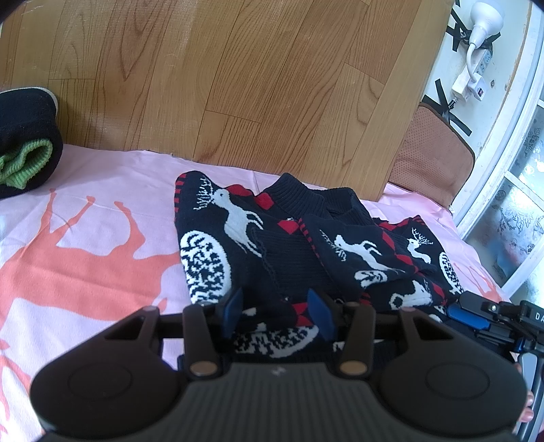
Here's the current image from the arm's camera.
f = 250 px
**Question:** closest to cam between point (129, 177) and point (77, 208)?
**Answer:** Closer: point (77, 208)

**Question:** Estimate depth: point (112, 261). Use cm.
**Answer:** I'd estimate 16.4 cm.

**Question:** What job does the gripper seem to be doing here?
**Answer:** Folding clothing on a bed

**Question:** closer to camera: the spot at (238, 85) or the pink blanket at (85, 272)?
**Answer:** The closer one is the pink blanket.

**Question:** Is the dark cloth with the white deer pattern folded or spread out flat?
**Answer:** It is loosely folded into a bundle.

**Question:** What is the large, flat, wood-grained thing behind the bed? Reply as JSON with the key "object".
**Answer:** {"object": "headboard"}

